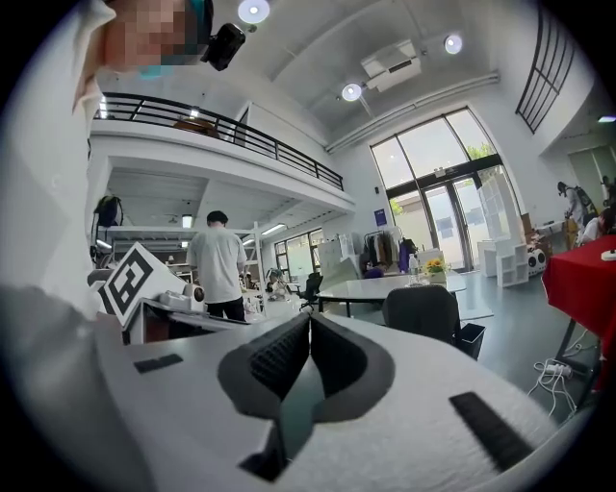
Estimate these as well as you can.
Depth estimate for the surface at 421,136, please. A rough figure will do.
10 ft
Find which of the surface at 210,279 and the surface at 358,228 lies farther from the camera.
the surface at 358,228
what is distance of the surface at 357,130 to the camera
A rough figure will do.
12 ft
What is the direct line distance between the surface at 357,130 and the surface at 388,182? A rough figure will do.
6 ft
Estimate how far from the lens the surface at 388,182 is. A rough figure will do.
13 ft
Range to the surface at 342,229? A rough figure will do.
16 ft
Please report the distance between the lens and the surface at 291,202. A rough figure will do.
12 ft
